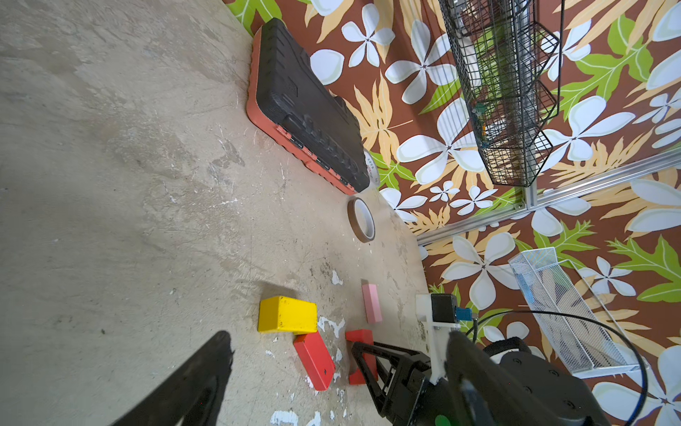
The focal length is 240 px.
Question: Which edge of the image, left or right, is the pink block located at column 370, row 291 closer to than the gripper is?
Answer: right

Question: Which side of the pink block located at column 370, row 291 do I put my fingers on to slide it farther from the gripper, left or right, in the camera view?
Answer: left

